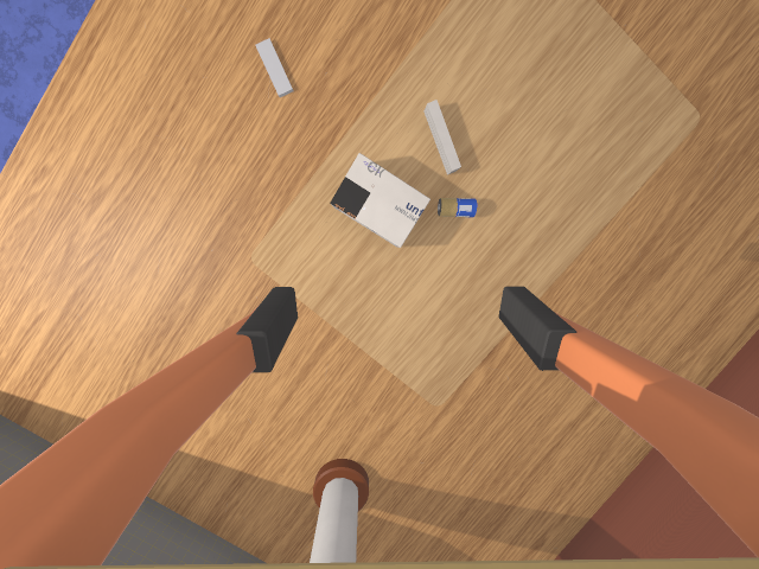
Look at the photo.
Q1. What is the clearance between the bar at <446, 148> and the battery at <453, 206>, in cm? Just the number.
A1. 3.4

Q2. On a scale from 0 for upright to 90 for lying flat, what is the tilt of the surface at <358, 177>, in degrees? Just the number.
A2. 90

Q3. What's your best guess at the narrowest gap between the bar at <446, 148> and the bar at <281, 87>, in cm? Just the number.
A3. 18.2

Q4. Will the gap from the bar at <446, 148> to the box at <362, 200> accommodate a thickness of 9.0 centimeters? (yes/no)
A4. No.

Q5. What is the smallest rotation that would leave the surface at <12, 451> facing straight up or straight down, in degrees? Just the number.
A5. 90

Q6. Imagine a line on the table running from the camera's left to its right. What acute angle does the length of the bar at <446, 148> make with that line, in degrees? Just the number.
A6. 67

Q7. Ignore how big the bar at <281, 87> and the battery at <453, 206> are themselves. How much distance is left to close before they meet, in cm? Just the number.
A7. 25.0

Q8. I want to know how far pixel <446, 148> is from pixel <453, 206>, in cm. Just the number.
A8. 7.8

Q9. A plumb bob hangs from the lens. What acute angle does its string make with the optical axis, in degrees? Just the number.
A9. 8

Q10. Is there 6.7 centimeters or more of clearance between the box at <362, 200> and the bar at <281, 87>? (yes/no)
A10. Yes.

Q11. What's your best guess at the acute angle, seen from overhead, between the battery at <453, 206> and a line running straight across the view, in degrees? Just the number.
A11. 1

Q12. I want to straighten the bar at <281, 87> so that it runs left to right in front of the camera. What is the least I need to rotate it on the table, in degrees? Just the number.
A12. 66

